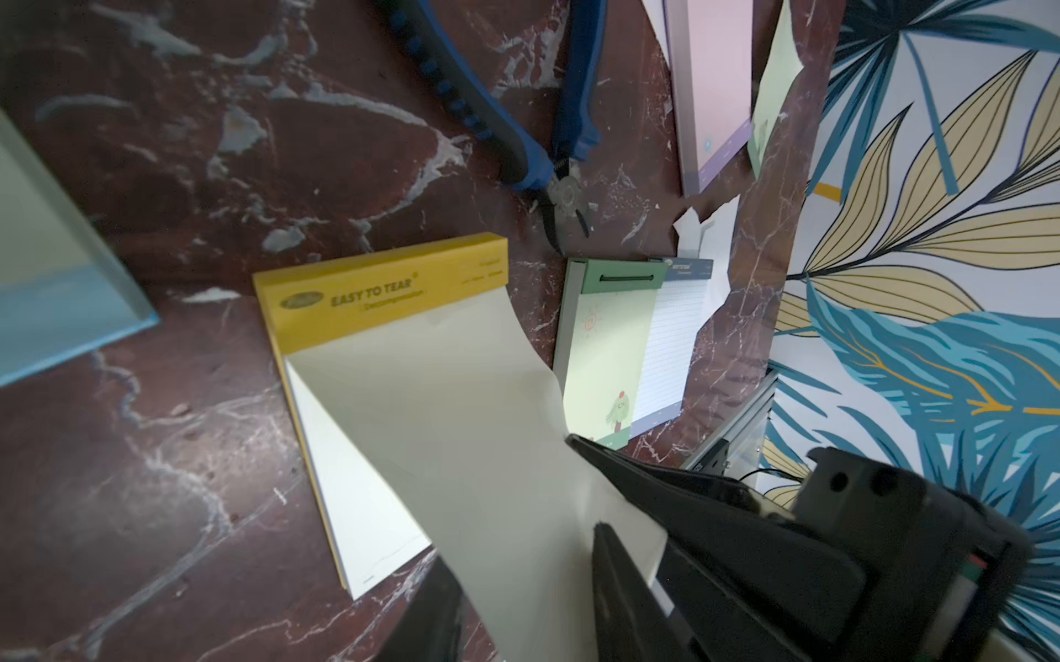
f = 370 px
Q: If the arm is centered on the pale green page at (x=613, y=318) and needs to be centered on the yellow header at (x=329, y=299), does it move left or right in the camera view?
A: left
Q: To pan the camera from the yellow header at (x=329, y=299) toward the pale green page at (x=613, y=318), which way should it not turn, left or right?
A: left
Q: Would the lens need a shorter focus distance for the yellow header at (x=329, y=299) than for the pale green page at (x=613, y=318)?
A: yes
Q: A robot ignoring depth compares the image sizes of the pale green page at (x=613, y=318) and the yellow header at (x=329, y=299). Would it overestimate or underestimate the true size of the yellow header at (x=329, y=299) relative to the pale green page at (x=613, y=318)?
A: overestimate
